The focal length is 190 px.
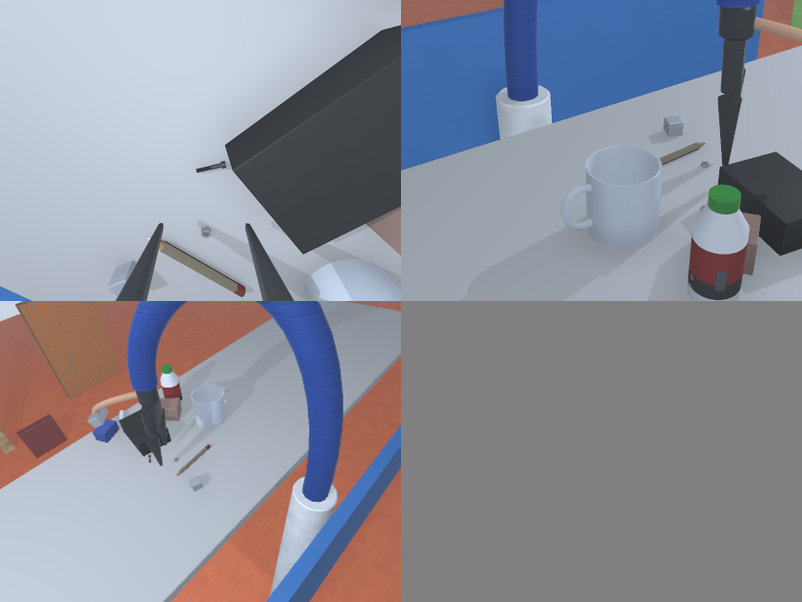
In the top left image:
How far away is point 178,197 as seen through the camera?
0.569ft

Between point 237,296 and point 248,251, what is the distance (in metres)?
0.073

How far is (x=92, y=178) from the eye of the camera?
0.550 feet

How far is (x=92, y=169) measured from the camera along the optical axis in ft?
0.539

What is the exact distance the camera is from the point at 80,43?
12.9 centimetres

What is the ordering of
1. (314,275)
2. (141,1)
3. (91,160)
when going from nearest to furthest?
(141,1) < (91,160) < (314,275)

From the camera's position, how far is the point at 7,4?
12.1cm

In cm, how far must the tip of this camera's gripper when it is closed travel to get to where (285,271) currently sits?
12.7

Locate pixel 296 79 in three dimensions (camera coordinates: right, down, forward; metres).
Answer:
(0.069, -0.051, 0.135)

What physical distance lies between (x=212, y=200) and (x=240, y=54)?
12.3cm

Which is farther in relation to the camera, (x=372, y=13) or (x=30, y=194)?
(x=30, y=194)

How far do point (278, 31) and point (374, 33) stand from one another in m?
0.063

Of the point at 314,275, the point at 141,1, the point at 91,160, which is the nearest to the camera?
the point at 141,1

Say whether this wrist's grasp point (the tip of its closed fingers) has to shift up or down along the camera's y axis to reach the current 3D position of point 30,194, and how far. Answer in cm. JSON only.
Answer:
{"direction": "up", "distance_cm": 2.1}

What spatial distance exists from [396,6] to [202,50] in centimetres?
12.5

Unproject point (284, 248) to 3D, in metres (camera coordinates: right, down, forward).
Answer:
(0.087, 0.101, 0.194)

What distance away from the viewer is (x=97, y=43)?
129 millimetres

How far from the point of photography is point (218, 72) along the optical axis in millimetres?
134

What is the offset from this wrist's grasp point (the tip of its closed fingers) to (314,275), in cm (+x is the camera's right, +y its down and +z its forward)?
(12.1, 7.4, 5.0)

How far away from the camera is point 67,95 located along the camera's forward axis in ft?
0.464

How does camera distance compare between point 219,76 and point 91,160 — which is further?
point 91,160

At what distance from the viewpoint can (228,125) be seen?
0.485 feet

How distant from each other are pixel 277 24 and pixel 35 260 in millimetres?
322

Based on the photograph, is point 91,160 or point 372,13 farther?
point 91,160

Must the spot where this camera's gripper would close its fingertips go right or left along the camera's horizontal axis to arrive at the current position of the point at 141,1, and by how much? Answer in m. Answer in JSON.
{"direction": "left", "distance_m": 0.040}

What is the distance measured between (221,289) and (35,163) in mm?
233

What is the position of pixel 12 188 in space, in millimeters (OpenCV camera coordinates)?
(-173, 35, 173)
